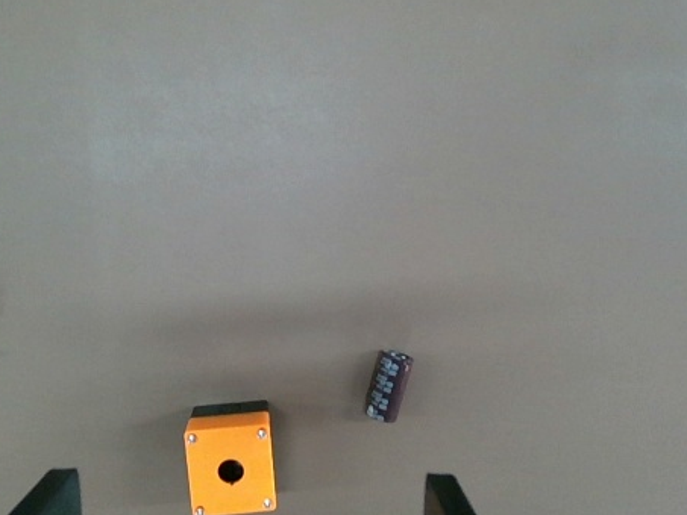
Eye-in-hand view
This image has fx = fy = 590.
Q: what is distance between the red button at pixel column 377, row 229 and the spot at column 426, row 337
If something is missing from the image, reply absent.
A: absent
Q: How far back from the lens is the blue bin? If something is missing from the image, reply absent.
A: absent
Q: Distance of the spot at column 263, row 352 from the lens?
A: 0.541 metres
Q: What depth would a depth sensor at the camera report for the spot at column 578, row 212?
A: 0.573 metres
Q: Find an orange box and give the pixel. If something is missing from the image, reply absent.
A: column 229, row 464
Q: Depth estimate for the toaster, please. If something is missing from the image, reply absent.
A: absent
